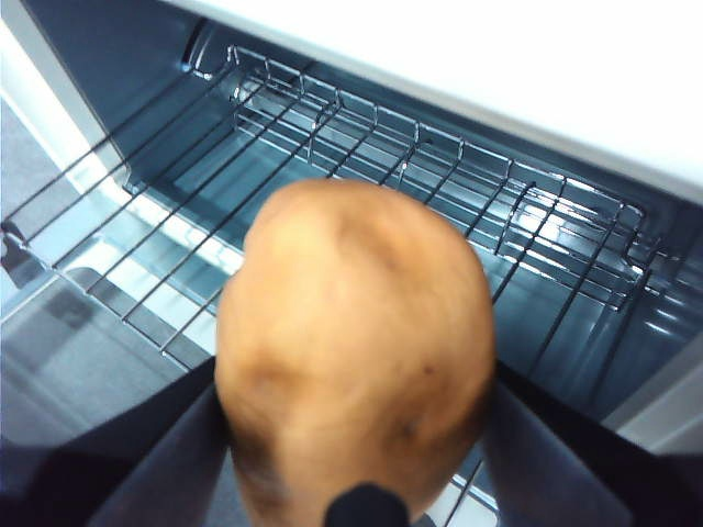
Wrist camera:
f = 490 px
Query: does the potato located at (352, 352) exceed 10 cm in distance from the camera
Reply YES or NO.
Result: NO
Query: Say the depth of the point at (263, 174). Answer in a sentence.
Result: The range from the camera to the point at (263, 174) is 29.7 cm.
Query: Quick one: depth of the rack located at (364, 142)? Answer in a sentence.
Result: Along the camera's viewing axis, the rack located at (364, 142) is 30.6 cm out.
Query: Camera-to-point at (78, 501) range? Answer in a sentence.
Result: The point at (78, 501) is at a depth of 6.3 cm.
